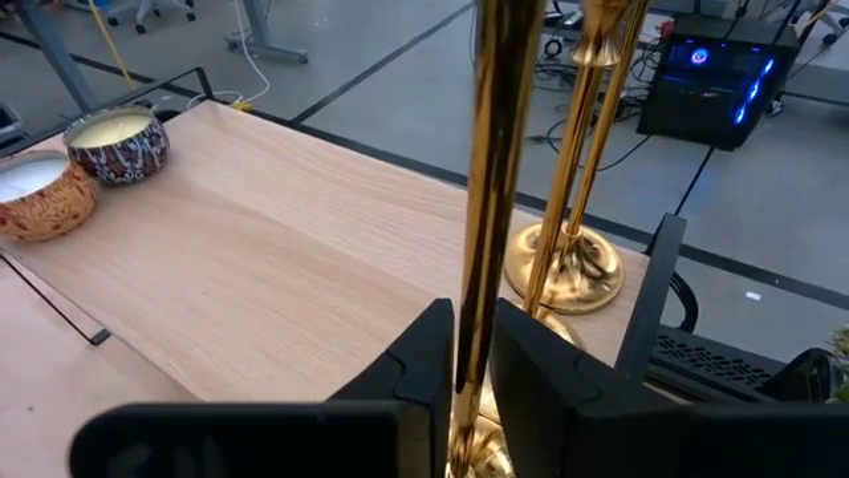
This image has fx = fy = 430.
1. If the gripper's lateral error is its position minus the pale round candle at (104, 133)'s, with rightward positive in the camera view, is that error positive or negative?
positive
2. Pushing the gold candle stick holder at (571, 280) rightward: does that bring it nearer the image centre?
no
